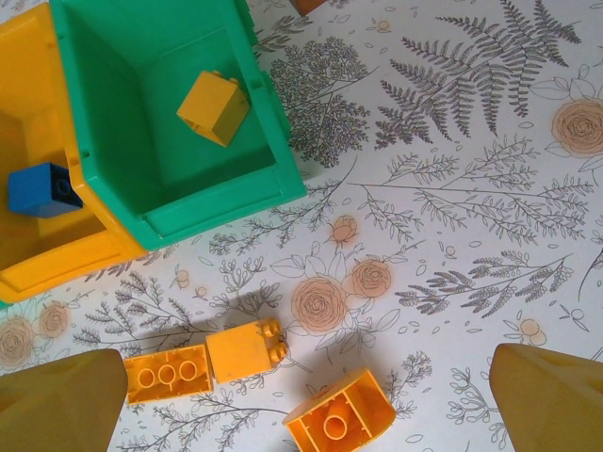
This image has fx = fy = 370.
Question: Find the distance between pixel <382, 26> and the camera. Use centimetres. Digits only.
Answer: 28.3

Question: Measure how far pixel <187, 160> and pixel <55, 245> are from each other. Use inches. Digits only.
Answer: 5.3

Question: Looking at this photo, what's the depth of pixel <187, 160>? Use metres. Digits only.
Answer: 0.294

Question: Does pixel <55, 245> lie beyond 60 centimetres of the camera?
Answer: no

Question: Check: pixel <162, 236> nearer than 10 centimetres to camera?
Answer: no

